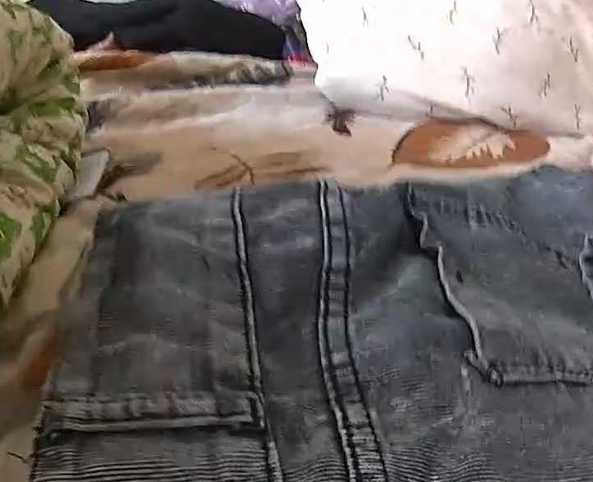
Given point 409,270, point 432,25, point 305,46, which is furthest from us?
point 305,46

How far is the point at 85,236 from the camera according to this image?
0.286m

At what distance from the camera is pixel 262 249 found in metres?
0.195

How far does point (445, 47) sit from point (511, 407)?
0.355m

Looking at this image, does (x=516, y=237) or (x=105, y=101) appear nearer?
(x=516, y=237)

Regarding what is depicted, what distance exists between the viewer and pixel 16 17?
0.262 meters

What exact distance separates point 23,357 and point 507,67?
42.1 centimetres

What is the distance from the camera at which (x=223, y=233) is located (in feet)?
0.660

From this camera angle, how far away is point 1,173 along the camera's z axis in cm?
26.5

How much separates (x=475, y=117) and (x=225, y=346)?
1.152ft

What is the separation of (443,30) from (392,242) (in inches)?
11.47

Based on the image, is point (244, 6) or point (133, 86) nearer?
point (133, 86)

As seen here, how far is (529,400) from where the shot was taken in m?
0.140

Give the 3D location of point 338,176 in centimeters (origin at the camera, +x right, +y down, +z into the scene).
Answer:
(2.8, -4.4, 34.3)

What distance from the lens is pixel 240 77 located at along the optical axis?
479mm

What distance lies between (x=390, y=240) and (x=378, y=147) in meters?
0.197

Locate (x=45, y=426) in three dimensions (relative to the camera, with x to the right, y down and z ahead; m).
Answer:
(-0.072, 0.050, 0.124)

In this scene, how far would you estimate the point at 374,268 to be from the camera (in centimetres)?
19.3

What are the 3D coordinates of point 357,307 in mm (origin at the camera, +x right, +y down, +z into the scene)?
(21, 23, 175)

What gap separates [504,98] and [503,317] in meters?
0.302

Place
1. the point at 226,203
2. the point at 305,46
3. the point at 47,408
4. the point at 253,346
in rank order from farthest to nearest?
the point at 305,46
the point at 226,203
the point at 253,346
the point at 47,408

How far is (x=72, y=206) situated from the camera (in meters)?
0.326
